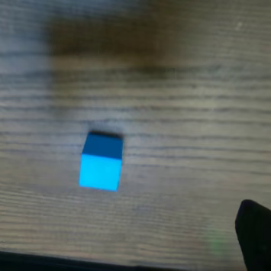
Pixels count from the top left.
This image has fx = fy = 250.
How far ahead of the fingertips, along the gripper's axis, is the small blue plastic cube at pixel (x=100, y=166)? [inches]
Measured along the approach axis, the fingertips are short of the small blue plastic cube at pixel (x=100, y=166) by 2.4 inches.
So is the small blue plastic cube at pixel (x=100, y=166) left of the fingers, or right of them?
From the hand's current position, the small blue plastic cube at pixel (x=100, y=166) is to the left.
